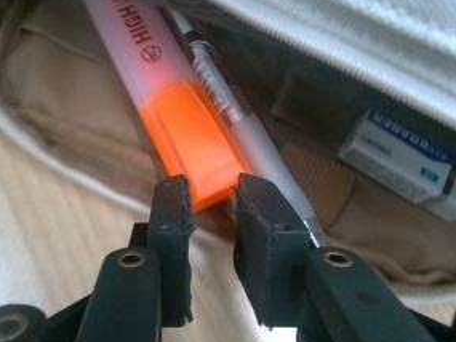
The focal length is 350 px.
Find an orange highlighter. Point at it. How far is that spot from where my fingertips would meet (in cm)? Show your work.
Where the fingertips would meet: pixel (209, 203), depth ≈ 11.2 cm
Orange highlighter: pixel (173, 104), depth ≈ 10.6 cm
Forward = object depth − fingertip depth = 10.6 − 11.2 = -0.6 cm
Right of the fingertips ≈ -1.1 cm
Down from the fingertips ≈ -3.1 cm
Straight-line distance = √(forward² + right² + down²) = √((-0.6)² + (-1.1)² + (-3.1)²) = 3.3 cm
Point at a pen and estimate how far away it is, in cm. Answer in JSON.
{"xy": [252, 139], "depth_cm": 10.5}
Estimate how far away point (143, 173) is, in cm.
13.1
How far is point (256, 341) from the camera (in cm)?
11.2
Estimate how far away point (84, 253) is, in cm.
12.1
